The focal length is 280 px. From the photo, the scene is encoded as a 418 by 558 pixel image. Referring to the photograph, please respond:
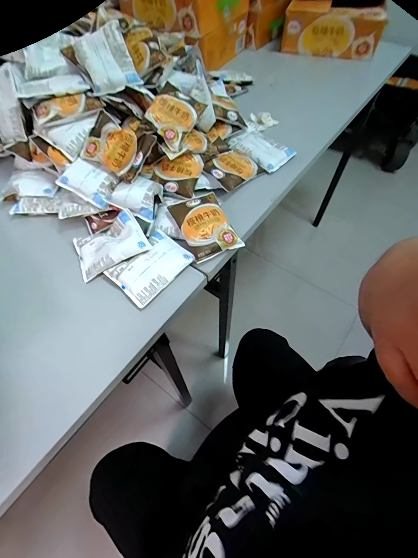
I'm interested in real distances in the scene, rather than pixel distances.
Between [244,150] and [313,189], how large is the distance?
918 millimetres

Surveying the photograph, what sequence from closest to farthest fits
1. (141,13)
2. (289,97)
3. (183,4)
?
(183,4) → (141,13) → (289,97)

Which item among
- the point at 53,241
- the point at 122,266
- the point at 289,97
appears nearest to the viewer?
the point at 122,266

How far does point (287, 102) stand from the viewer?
109.6 cm

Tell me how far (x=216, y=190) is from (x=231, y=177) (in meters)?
0.042

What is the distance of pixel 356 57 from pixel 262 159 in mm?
602

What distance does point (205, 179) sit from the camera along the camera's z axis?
585mm

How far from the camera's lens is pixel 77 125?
1.685ft

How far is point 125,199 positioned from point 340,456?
468mm

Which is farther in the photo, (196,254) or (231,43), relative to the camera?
(231,43)

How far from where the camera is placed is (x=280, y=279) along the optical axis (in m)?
1.386

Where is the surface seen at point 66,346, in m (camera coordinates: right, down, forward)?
(-0.235, 0.111, 0.458)

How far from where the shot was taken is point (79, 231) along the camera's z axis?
536 millimetres

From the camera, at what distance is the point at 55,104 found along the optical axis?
19.75 inches

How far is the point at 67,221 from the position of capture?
546 mm

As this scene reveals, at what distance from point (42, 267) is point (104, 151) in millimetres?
237

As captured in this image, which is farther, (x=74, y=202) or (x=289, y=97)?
(x=289, y=97)

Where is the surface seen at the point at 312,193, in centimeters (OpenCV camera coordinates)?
(53.6, -44.4, 143.7)

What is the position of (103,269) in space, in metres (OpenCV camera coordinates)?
(-0.181, -0.017, 0.475)

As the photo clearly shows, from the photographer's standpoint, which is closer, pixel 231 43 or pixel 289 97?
pixel 231 43

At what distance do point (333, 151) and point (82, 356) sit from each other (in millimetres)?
1289

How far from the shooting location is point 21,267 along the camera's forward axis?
0.502 m

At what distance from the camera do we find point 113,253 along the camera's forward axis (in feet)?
1.556
